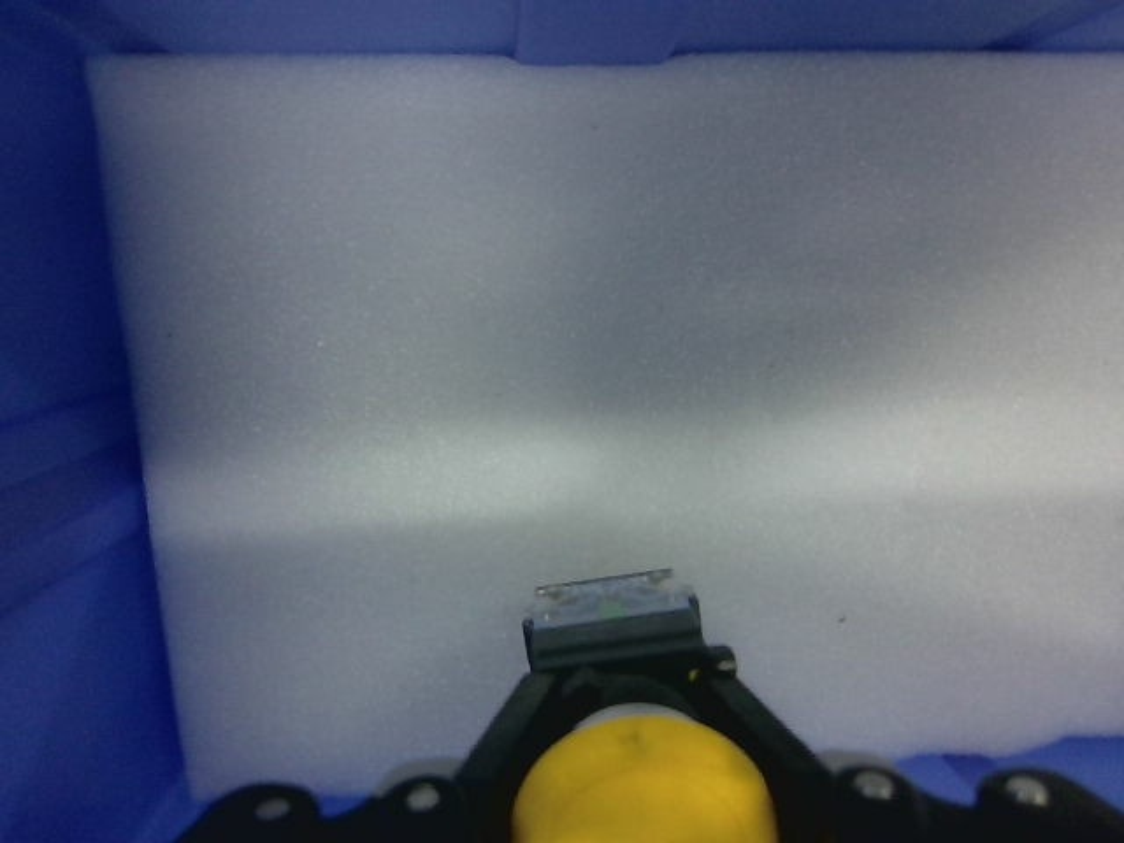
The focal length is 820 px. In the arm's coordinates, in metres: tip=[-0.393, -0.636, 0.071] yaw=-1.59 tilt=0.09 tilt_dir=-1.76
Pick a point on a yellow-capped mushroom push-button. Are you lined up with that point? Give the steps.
Yellow-capped mushroom push-button: at (641, 794)
Spot straight below the gripper: (599, 635)
Error right in the image ~ -0.004 m
Error up in the image ~ 0.012 m (measured in the arm's xy plane; from this camera angle, the point appears below the landing spot)
Image right, in the arm's axes = (cos(yaw), sin(yaw)) = (cos(-1.59), sin(-1.59)) = (-0.019, -1.000)
Image up, in the arm's axes = (-sin(yaw), cos(yaw)) = (1.000, -0.019)
Move = error right * image right + error up * image up = -0.004 * (-0.019, -1.000) + 0.012 * (1.000, -0.019) = (0.012, 0.004) m
Target = tip + move = (-0.393, -0.636) + (0.012, 0.004) = (-0.381, -0.632) m
Distance to move = sqrt(0.012**2 + 0.004**2) = 0.013 m
Lined up (within 0.02 m)? 0.013 < 0.02, so yes
